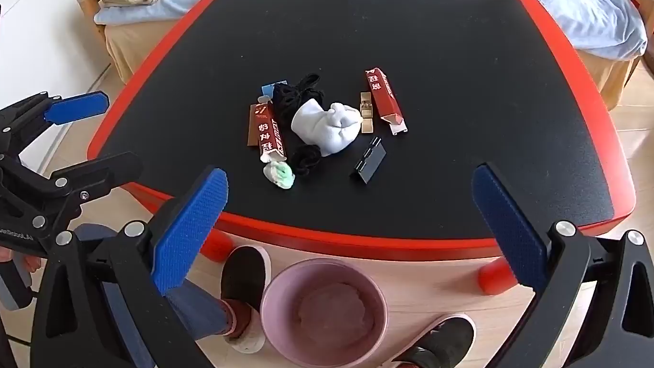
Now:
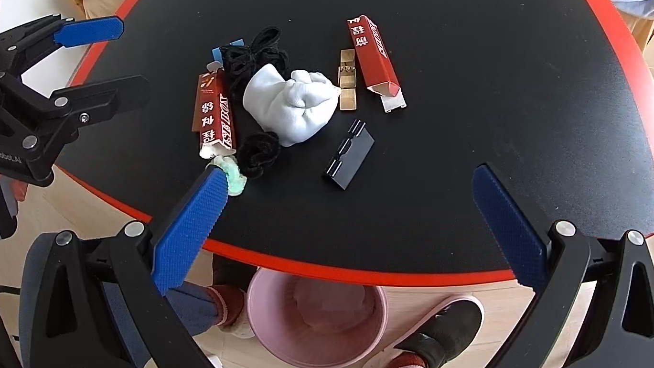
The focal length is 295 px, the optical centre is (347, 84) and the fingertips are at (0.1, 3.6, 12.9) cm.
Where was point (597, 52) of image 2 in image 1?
[558, 94]
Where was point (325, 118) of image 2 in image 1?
[352, 136]
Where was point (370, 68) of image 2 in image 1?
[382, 105]
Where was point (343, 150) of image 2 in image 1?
[366, 156]
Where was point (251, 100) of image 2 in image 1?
[300, 123]
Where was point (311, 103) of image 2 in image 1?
[346, 125]
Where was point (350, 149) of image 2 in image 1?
[370, 156]
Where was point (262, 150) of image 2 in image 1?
[310, 156]
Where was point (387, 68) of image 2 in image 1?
[394, 105]
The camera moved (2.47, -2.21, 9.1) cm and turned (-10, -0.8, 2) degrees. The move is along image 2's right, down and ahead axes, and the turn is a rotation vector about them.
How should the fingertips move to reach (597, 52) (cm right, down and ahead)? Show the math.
Match in image 1: (558, 94)
Lens distortion: too large to triangulate
Depth ~ 21.3 cm
Right of the camera ~ 24.9 cm
Down from the camera ~ -3.2 cm
From the fingertips = (right, down, depth) - fingertips = (24.9, -3.2, 21.3) - (0.1, 3.6, 12.9) = (24.8, -6.8, 8.4) cm
Is that point where the fingertips would close? no
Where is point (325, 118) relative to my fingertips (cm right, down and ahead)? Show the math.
Match in image 1: (352, 136)
Lens distortion: small
Without the rotation = (352, 136) rotated by (10, 0.8, -2) degrees = (357, 84)
Shift in y = 84 - 118 = -34 px
Pixels from centre = 84 - 84 = 0 px
Depth = (focal length * move down - pixels from centre * move ahead) / shift = (295 * (-2.21) - 0 * 9.1) / (-34) = (-651.95 - 0) / (-34) = -651.95 / (-34) = 19.2 cm
Right of the camera = (x - centre x) * depth / focal length = (325 - 347) * 19.2 / 295 = -1.4 cm
Down from the camera = (y - centre y) * depth / focal length = (118 - 84) * 19.2 / 295 = 2.2 cm
From the fingertips = (right, down, depth) - fingertips = (-1.4, 2.2, 19.2) - (0.1, 3.6, 12.9) = (-1.5, -1.4, 6.3) cm
Is that point where the fingertips would close? no
